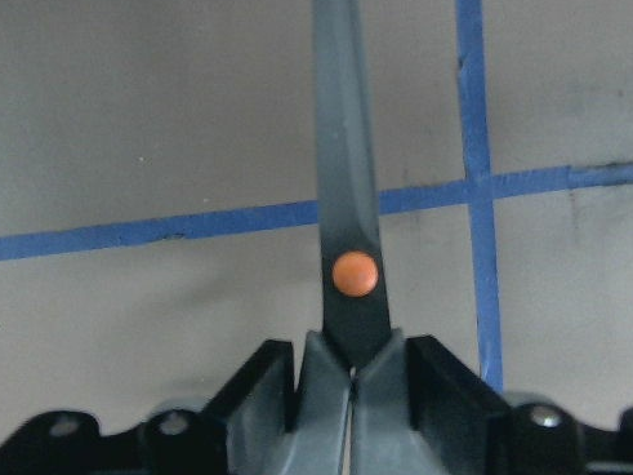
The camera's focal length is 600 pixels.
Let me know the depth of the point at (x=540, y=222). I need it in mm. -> 252
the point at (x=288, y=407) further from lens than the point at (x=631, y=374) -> no
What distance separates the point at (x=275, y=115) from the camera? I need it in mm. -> 237
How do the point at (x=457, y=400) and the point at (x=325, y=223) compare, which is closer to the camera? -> point at (x=457, y=400)
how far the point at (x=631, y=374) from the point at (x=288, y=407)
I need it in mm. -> 196
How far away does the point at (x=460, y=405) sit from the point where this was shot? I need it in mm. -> 117
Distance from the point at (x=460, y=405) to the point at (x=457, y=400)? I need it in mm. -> 2
